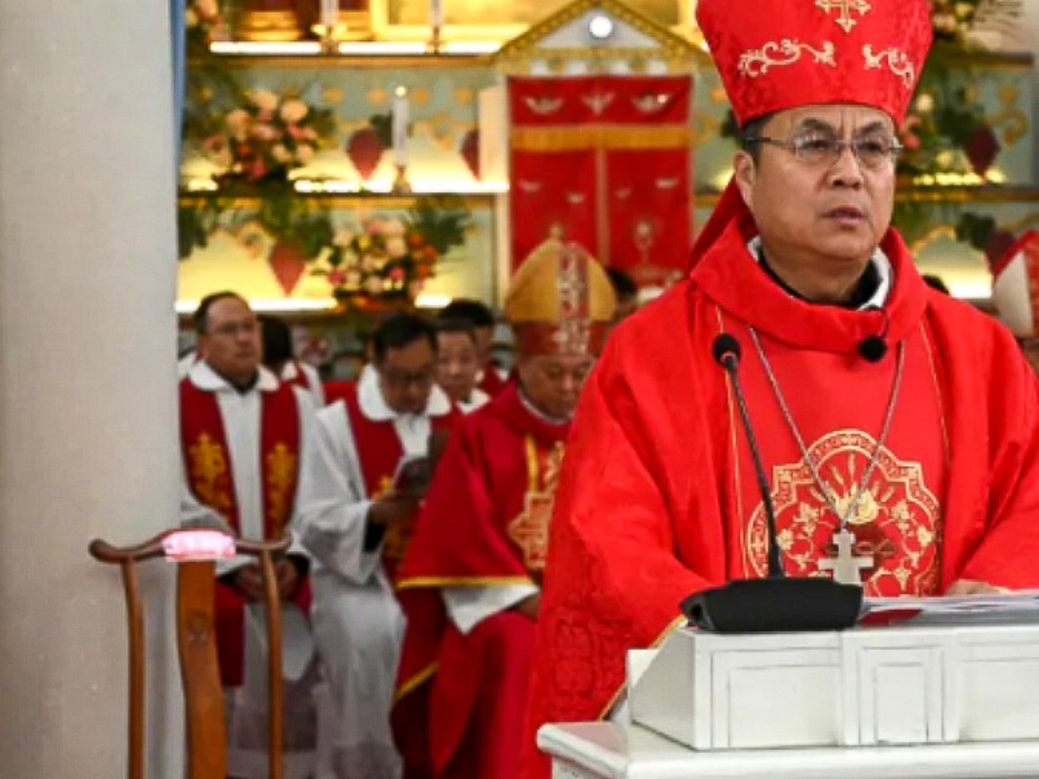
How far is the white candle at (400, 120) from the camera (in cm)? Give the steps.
Opposite edges: (401, 85), (401, 163)
True size across the line of sight: about 33.3 cm
Size in pixels = 163 - 85 = 78 px
Focal length: about 5200 px
Distance = focal length * true size / size in pixels = 5200 * 33.3 / 78 = 2220.0 cm
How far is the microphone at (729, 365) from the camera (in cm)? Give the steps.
Opposite edges: (723, 332), (774, 578)
True size across the line of sight: about 29.5 cm
Size in pixels = sqrt((774 - 723)^2 + (578 - 332)^2) = 251 px
Distance = focal length * true size / size in pixels = 5200 * 29.5 / 251 = 611.2 cm
